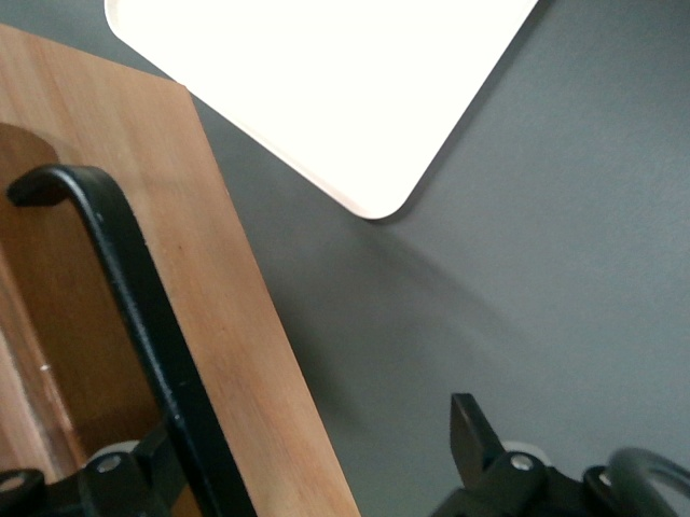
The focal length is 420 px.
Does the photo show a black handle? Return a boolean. True
